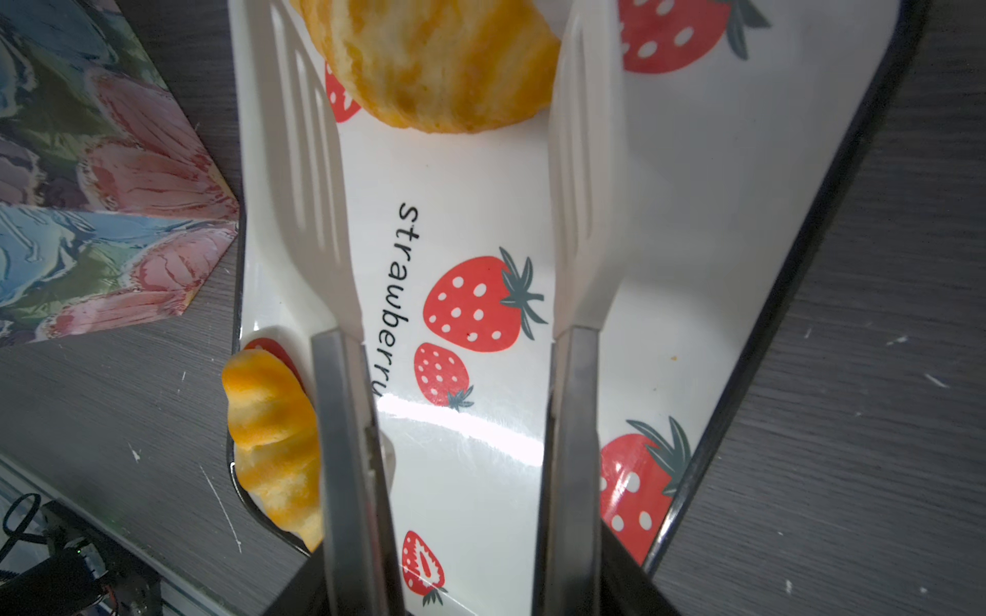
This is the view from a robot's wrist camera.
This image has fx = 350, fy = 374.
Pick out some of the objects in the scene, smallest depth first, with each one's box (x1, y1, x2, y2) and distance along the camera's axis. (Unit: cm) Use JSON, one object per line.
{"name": "yellow bread roll", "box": [300, 0, 560, 133], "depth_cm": 12.6}
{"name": "white strawberry tray", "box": [240, 0, 901, 614], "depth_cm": 12.7}
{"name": "yellow bread roll", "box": [222, 348, 324, 550], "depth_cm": 20.3}

